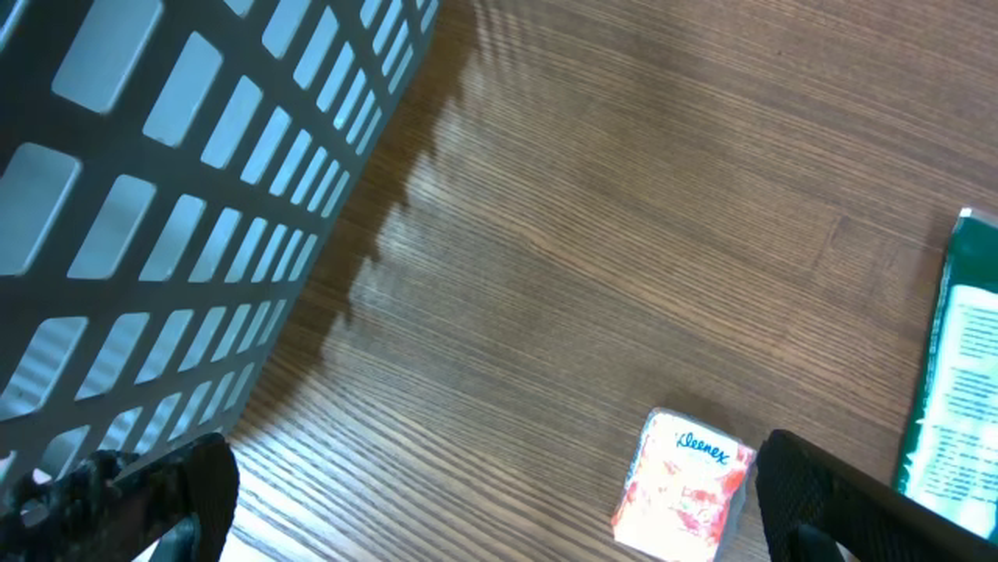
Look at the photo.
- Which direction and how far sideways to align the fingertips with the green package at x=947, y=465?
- 238 millimeters to the right, roughly.
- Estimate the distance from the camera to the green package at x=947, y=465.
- Close to 267 millimeters.
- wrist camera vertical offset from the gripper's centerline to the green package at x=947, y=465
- Approximately 133 millimeters down.
